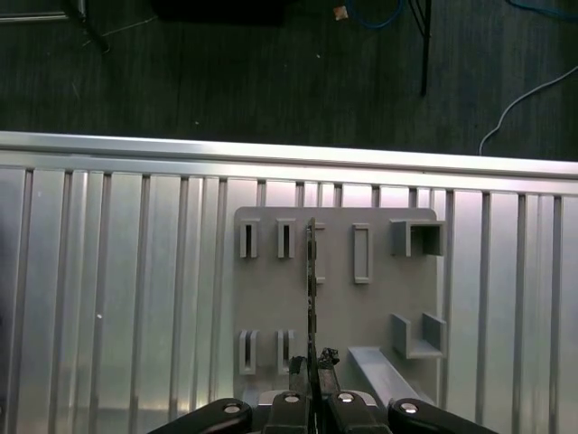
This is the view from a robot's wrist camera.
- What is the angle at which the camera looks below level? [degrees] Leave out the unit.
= 87
